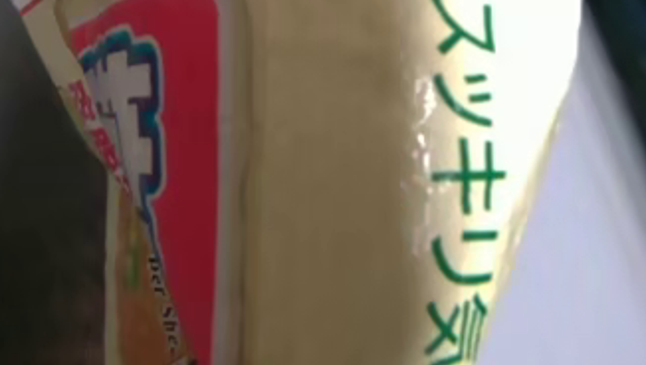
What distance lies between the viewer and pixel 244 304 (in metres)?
0.069

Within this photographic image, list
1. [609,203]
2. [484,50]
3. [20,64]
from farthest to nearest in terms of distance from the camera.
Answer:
[609,203] > [20,64] > [484,50]

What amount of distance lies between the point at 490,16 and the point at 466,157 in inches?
0.57

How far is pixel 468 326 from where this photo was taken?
0.221 feet

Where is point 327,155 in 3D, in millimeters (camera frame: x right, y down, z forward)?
(0, -3, 67)

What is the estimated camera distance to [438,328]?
0.215ft

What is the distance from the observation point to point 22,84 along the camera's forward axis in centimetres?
37.9

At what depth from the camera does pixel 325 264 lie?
0.068 meters

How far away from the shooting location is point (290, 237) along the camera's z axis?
0.068 metres

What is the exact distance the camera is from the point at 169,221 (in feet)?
0.247

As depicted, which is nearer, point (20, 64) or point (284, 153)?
point (284, 153)

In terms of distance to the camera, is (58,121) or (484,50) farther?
(58,121)

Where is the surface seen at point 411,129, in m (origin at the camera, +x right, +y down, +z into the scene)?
(0.009, -0.005, 0.066)

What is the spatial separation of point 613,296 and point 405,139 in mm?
538

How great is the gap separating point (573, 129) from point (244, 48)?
51.1cm

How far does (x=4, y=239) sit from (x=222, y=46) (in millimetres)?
373

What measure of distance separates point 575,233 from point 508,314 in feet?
0.313

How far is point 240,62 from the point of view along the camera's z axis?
0.223 feet

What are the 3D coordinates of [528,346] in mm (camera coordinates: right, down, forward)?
(176, 140, 586)

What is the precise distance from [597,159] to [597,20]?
11.0 centimetres

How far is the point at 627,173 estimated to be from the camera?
52.1 cm

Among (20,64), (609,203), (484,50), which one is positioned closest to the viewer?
(484,50)

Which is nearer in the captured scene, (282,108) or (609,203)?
(282,108)
